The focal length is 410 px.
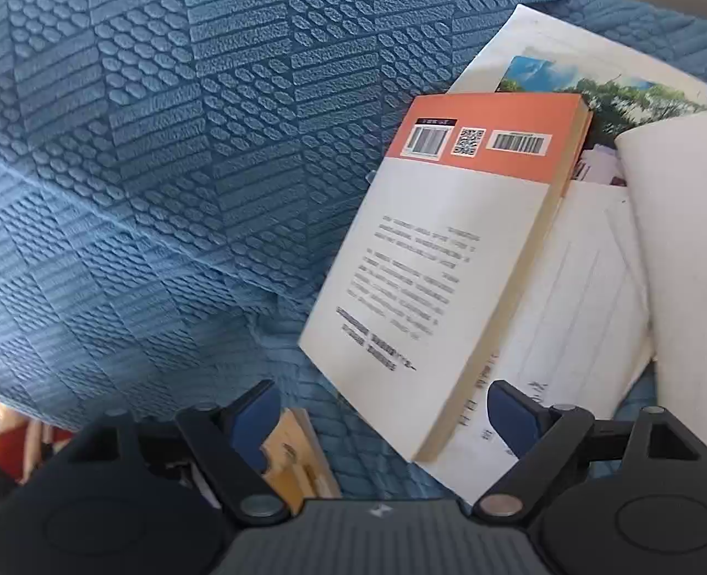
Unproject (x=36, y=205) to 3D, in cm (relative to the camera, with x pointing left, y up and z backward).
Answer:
(25.2, 6.3, -24.3)

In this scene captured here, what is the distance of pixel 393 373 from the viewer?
22.3 cm

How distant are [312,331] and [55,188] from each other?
0.21 metres

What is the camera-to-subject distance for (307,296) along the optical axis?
0.34 m

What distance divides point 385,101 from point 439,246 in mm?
122

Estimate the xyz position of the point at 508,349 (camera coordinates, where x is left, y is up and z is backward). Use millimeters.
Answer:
(-76, -31, -190)

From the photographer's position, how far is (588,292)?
0.16 meters

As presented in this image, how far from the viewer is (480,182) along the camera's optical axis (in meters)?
0.21

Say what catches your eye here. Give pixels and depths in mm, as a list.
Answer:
- landscape photo booklet (596, 93): 183 mm

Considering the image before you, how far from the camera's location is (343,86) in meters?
0.25

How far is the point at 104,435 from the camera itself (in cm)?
7.5

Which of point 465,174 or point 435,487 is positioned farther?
point 465,174

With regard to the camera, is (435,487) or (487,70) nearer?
(435,487)

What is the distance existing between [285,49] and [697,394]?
0.29 m

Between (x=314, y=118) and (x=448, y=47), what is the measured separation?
112 millimetres

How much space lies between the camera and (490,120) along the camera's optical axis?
219 mm

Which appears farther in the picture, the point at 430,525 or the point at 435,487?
the point at 435,487

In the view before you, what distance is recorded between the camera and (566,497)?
2.03 inches
